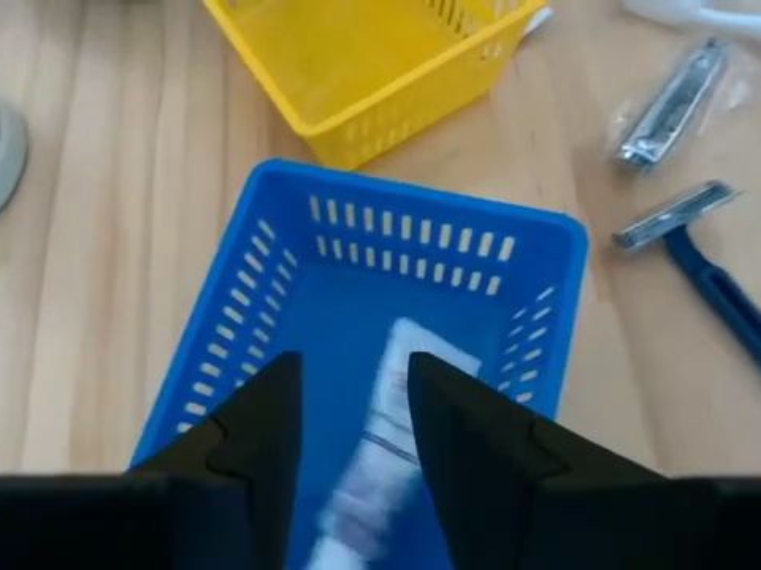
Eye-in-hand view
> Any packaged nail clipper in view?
yes
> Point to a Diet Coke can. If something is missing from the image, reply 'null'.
null
